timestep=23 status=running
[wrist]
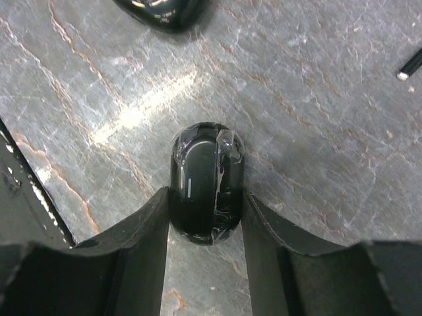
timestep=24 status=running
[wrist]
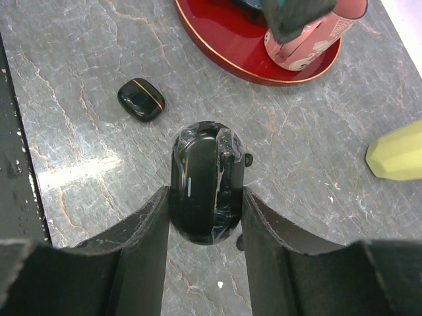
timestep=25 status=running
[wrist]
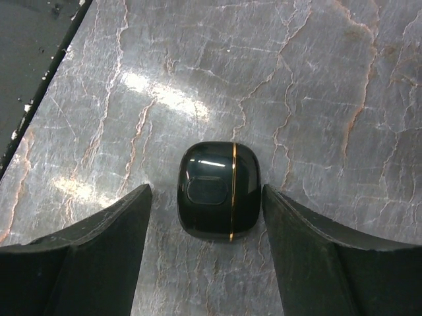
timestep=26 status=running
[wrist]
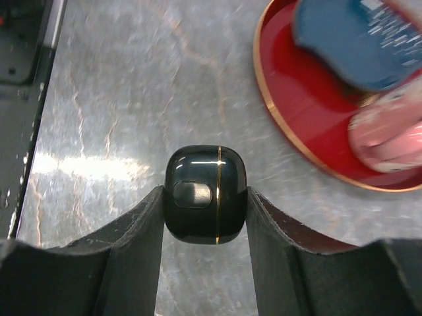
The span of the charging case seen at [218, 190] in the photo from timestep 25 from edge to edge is 4.4 centimetres.
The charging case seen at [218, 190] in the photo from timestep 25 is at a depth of 13.1 centimetres.
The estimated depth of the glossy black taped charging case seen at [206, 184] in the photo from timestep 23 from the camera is 13.0 centimetres.
